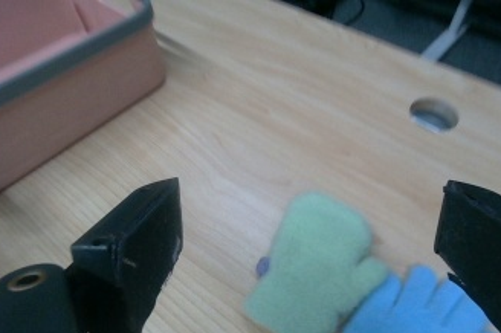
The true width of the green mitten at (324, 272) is 7 centimetres.
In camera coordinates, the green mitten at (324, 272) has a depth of 23 centimetres.
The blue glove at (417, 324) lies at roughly 22 centimetres from the camera.
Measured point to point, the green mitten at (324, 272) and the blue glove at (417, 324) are 7 centimetres apart.
